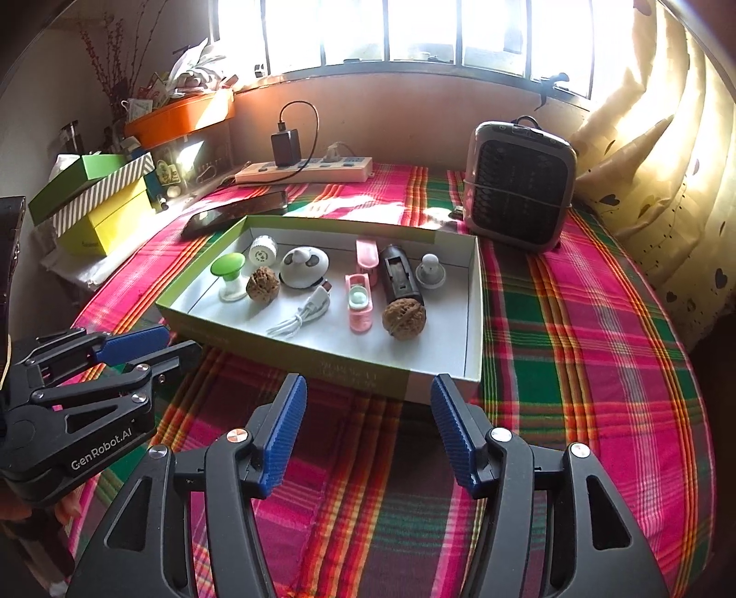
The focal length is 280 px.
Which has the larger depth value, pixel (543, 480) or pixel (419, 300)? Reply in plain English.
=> From the camera's viewpoint, the farther of pixel (543, 480) and pixel (419, 300) is pixel (419, 300).
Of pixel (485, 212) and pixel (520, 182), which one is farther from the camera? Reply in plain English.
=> Between pixel (520, 182) and pixel (485, 212), the greater distance from the camera belongs to pixel (485, 212).
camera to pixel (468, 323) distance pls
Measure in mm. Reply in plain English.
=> Pixel (468, 323) appears at a camera distance of 201 millimeters.
